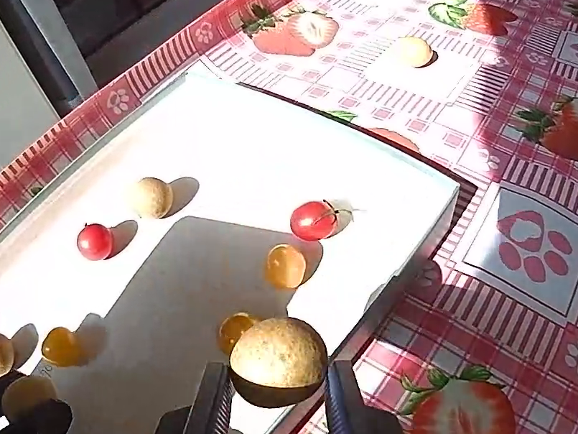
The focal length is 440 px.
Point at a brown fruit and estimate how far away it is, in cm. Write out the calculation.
Position in the image: (280, 358)
Edge pixels: (278, 317), (278, 407)
Size in pixels = 407 − 317 = 90 px
Physical size ≈ 2.7 cm
Depth = focal length × physical size / size in pixels = 440 × 2.7 / 90 = 13.2 cm
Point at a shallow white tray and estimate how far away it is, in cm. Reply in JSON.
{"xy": [244, 154], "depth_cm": 27.7}
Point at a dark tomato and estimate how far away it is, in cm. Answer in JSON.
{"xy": [97, 238], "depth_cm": 24.0}
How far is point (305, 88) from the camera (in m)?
0.313
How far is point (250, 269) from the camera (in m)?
0.230
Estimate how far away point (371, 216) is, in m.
0.234
